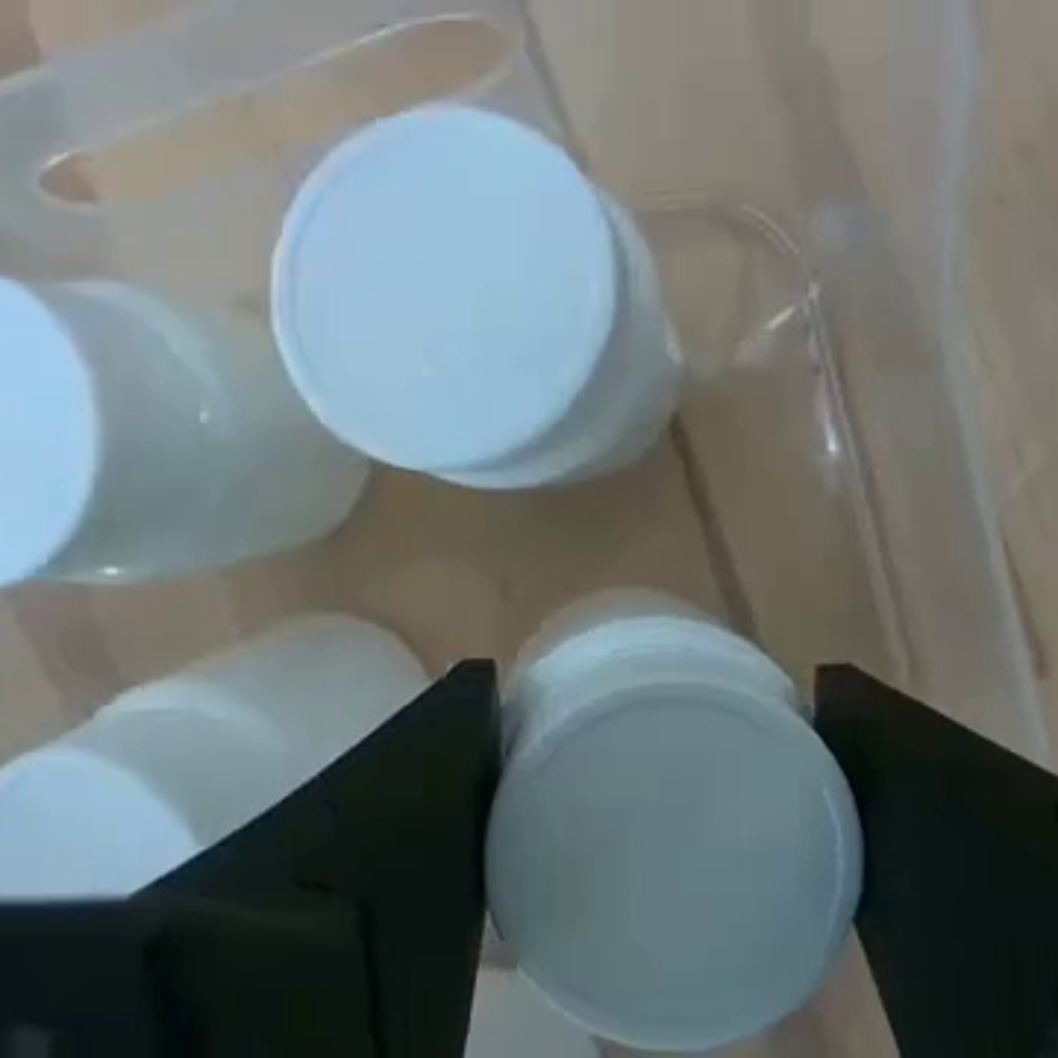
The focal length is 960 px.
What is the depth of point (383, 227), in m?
0.091
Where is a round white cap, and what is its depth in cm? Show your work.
Position in the image: (442, 268)
Edge pixels: (446, 107), (446, 468)
Apparent span = 468 - 107 = 361 px
Actual span ≈ 3.4 cm
Depth = focal length × actual span / apparent span = 960 × 3.4 / 361 = 9.0 cm
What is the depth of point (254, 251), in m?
0.172
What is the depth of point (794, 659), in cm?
16.5
